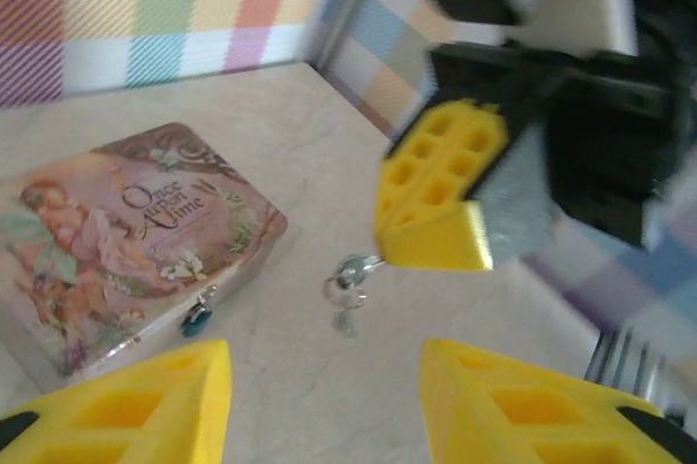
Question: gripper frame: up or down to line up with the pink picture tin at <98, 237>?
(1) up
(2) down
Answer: (2)

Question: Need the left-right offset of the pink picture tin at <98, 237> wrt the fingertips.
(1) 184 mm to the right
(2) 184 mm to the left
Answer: (2)

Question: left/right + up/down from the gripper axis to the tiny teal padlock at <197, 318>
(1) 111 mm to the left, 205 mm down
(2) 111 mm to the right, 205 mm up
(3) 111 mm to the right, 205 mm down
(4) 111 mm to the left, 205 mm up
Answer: (1)

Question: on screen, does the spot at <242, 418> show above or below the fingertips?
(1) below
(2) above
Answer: (1)

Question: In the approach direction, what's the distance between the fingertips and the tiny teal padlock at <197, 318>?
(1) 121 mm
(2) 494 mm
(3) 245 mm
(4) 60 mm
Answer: (3)

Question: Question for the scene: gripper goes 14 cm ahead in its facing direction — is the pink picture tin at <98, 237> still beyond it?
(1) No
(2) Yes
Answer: (2)

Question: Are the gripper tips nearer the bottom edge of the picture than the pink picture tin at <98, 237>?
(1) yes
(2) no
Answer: (1)

